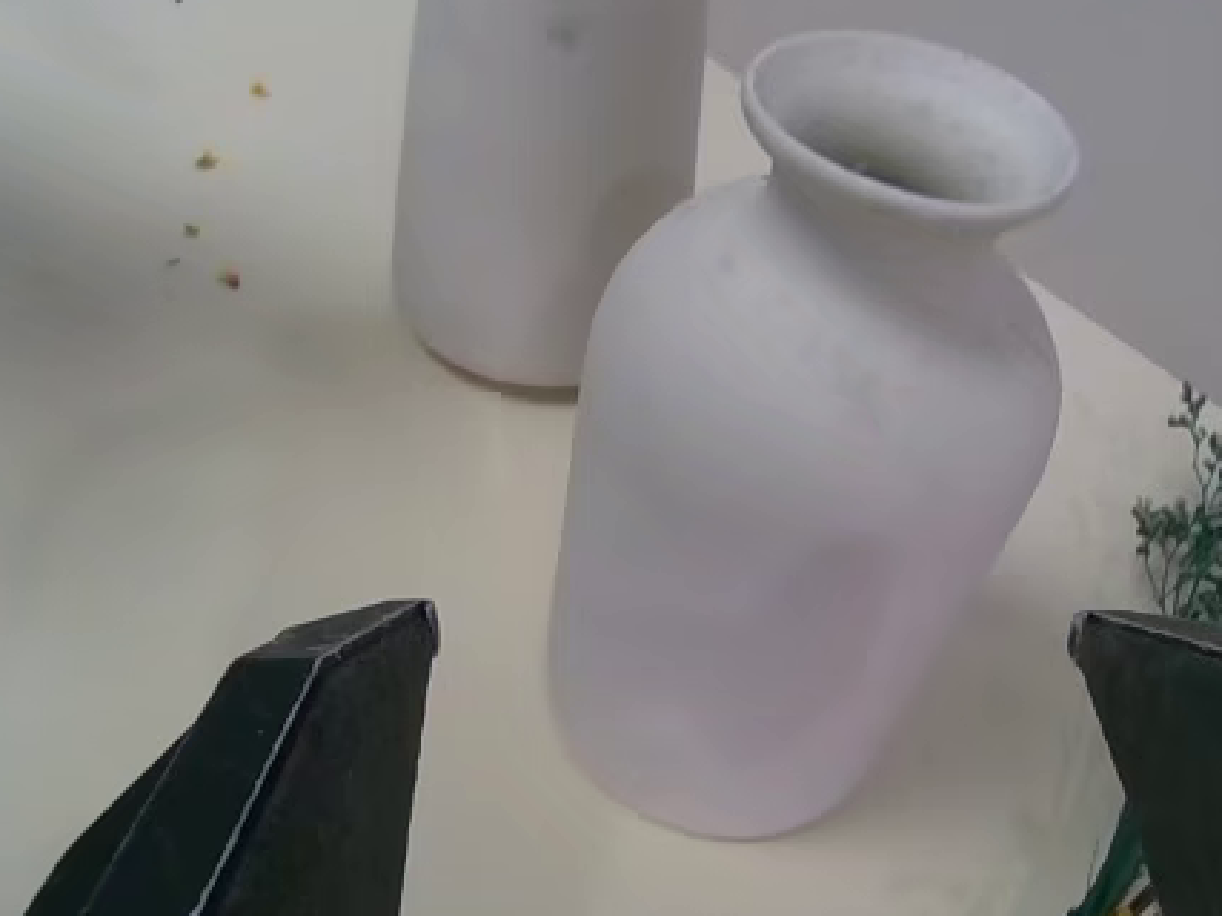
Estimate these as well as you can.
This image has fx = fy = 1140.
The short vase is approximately 8.0 centimeters in width.
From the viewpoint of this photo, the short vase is 17.2 centimeters away.
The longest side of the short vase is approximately 15.6 centimeters.
